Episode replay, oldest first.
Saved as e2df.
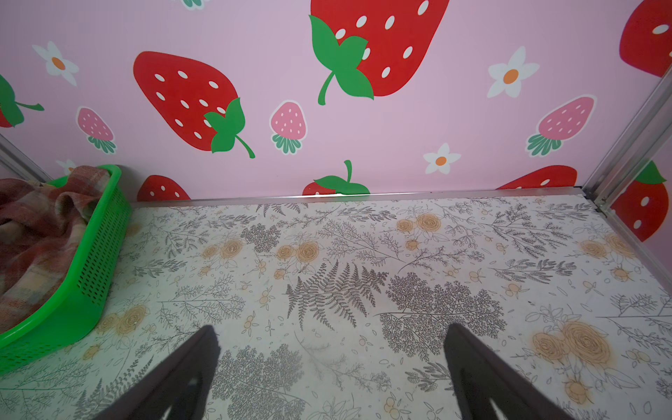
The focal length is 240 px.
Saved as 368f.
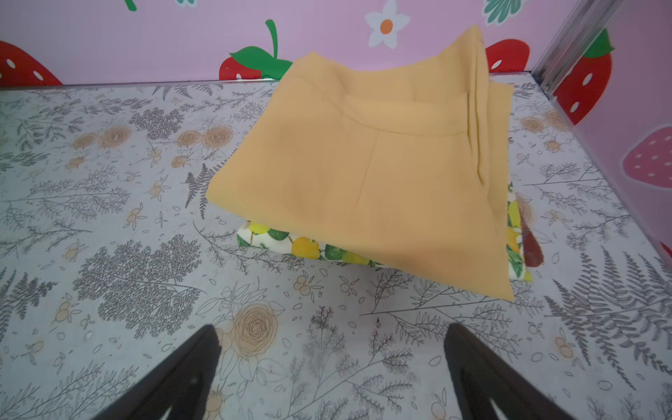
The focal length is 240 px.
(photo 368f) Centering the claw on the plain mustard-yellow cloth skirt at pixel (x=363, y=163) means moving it 3.0 centimeters to the right and 2.4 centimeters up.
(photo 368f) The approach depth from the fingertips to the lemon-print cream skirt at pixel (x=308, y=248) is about 9.1 centimeters.
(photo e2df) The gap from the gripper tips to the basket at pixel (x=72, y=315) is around 44.5 centimeters.
